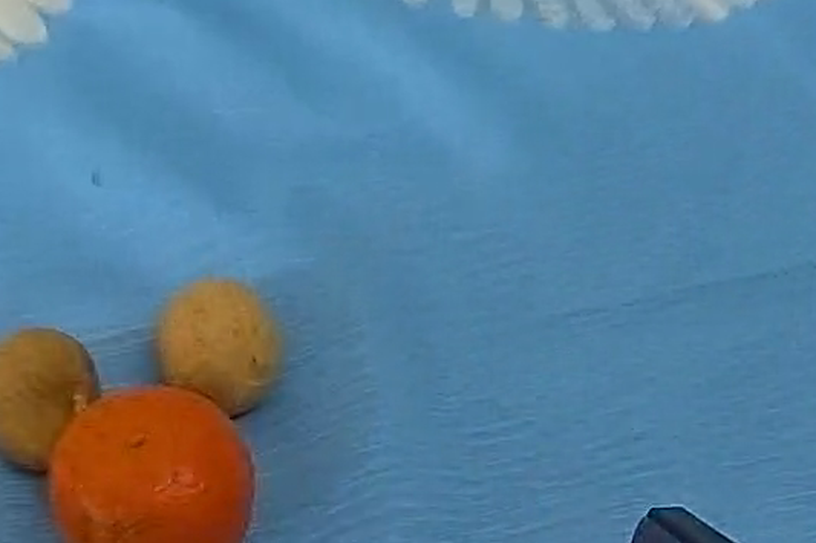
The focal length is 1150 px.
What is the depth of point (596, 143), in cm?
30.3
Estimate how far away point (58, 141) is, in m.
0.30
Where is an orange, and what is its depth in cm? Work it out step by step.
Location: (150, 477)
Endpoints: (48, 487), (253, 487)
Apparent span = 253 - 48 = 205 px
Real span ≈ 3.7 cm
Depth = focal length × real span / apparent span = 1150 × 3.7 / 205 = 20.8 cm
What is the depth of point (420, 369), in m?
0.24
